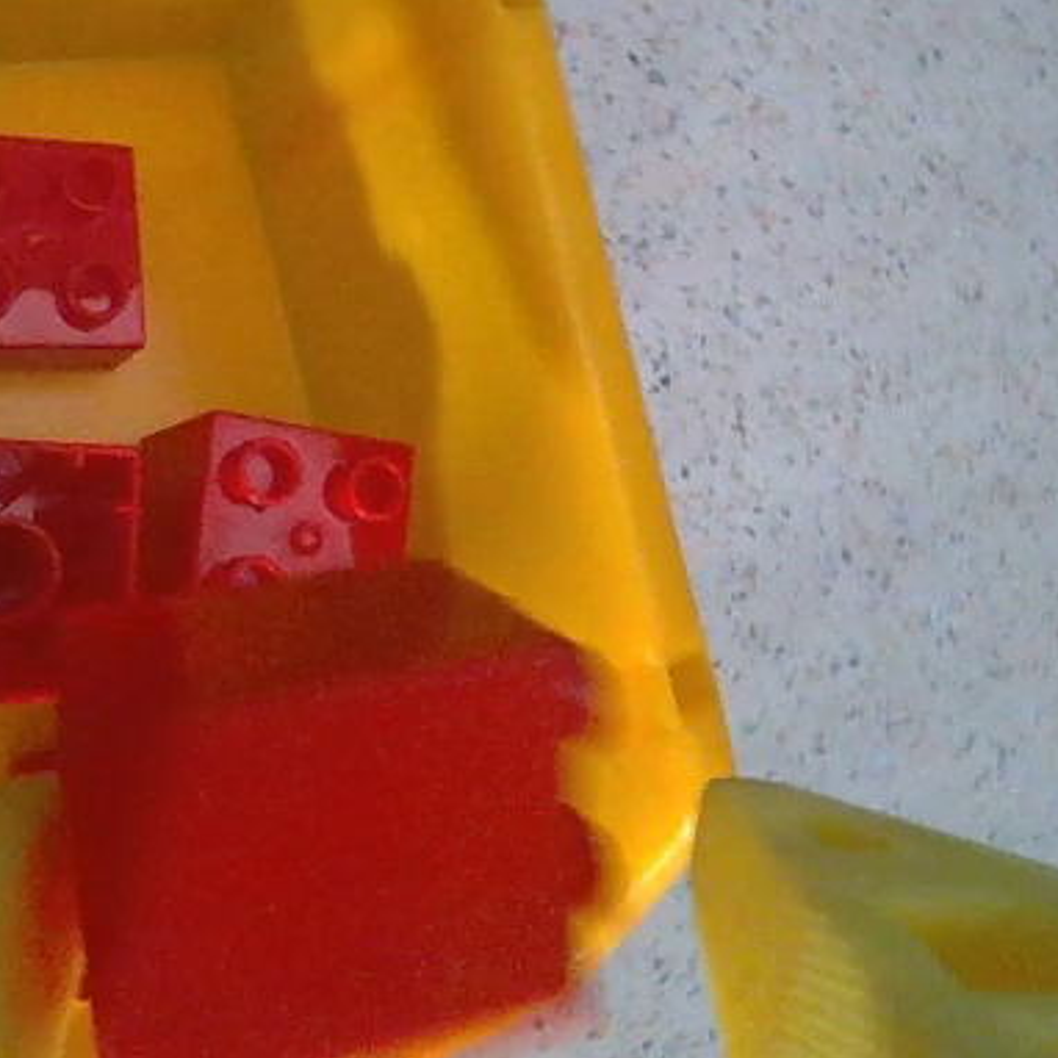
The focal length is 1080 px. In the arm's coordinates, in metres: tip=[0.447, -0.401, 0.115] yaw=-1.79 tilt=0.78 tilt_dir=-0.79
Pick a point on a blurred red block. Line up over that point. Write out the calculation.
Blurred red block: pixel (322, 857)
Going straight down, the gripper lands at: (391, 832)
Offset right in the picture ~ -0.013 m
Offset up in the picture ~ 0.001 m
Picture right, in the arm's axes = (cos(yaw), sin(yaw)) = (cos(-1.79), sin(-1.79)) = (-0.217, -0.976)
Picture up, in the arm's axes = (-sin(yaw), cos(yaw)) = (0.976, -0.217)
Move = offset right * picture right + offset up * picture up = -0.013 * (-0.217, -0.976) + 0.001 * (0.976, -0.217) = (0.004, 0.012) m
Target = tip + move = (0.447, -0.401) + (0.004, 0.012) = (0.451, -0.389) m
Length of the move = sqrt(0.004**2 + 0.012**2) = 0.013 m
Lined up to begin with (within 0.02 m)? 0.013 < 0.02, so yes
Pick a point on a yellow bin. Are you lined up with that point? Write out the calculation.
Yellow bin: pixel (555, 369)
Going straight down, the gripper lands at: (391, 832)
Offset right in the picture ~ 0.032 m
Offset up in the picture ~ 0.048 m
Picture right, in the arm's axes = (cos(yaw), sin(yaw)) = (cos(-1.79), sin(-1.79)) = (-0.217, -0.976)
Picture up, in the arm's axes = (-sin(yaw), cos(yaw)) = (0.976, -0.217)
Move = offset right * picture right + offset up * picture up = 0.032 * (-0.217, -0.976) + 0.048 * (0.976, -0.217) = (0.040, -0.042) m
Target = tip + move = (0.447, -0.401) + (0.040, -0.042) = (0.487, -0.443) m
Length of the move = sqrt(0.040**2 + (-0.042)**2) = 0.058 m
Lined up (within 0.02 m)? 0.058 >= 0.02, so no
